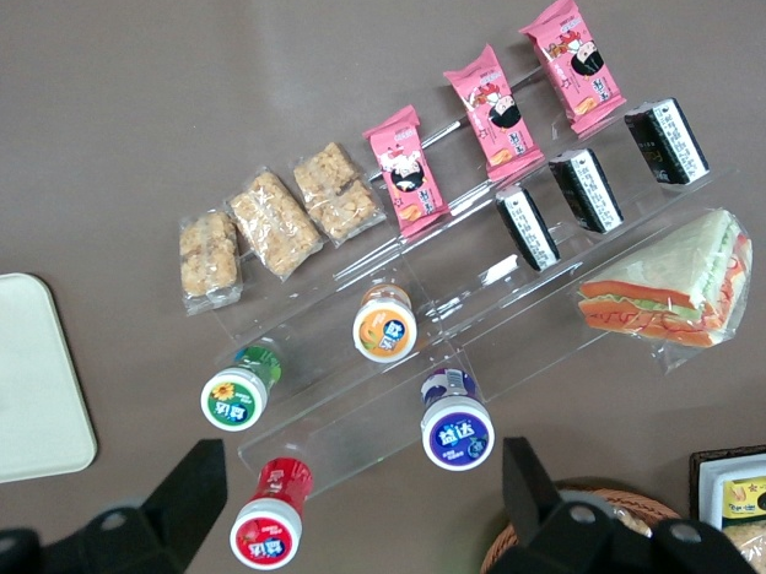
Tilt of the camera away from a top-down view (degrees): 12
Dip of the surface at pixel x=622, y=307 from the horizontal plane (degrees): 68
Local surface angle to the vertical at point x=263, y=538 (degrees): 89
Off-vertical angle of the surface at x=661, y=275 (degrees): 9
